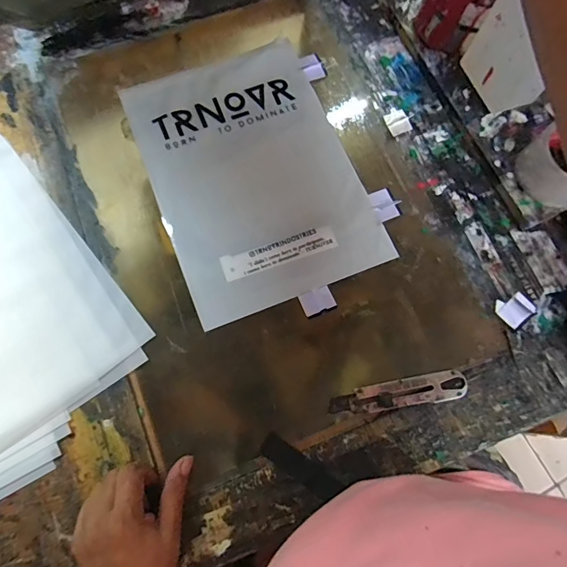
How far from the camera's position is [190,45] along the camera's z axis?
1.887 feet

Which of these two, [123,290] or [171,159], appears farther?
[171,159]

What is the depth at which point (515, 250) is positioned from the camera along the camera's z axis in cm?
53.2

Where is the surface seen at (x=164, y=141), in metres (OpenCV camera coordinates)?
(-0.158, -0.187, 0.522)

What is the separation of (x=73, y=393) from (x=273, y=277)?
0.855 feet

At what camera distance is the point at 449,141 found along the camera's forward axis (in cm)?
56.0

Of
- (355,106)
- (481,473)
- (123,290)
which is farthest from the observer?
(355,106)

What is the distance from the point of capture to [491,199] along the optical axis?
0.543 meters

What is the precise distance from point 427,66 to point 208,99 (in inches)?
11.99

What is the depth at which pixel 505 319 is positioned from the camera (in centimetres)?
50.7

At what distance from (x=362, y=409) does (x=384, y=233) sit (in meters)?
0.212

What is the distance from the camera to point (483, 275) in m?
0.519

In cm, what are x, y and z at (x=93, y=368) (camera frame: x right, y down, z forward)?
(-21.3, 9.4, 43.6)

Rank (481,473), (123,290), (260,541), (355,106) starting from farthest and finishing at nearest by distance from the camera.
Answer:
1. (355,106)
2. (481,473)
3. (123,290)
4. (260,541)

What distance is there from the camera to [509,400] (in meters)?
0.482

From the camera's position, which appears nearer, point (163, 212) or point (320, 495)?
point (320, 495)

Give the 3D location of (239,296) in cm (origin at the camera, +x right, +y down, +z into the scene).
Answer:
(-5.5, 1.5, 47.9)

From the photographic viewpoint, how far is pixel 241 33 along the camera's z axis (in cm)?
58.4

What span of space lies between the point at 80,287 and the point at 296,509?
0.342 m

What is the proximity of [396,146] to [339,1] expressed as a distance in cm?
25.4

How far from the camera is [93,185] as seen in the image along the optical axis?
0.501m

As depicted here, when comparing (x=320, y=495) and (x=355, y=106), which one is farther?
(x=355, y=106)

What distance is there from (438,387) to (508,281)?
16.0 cm
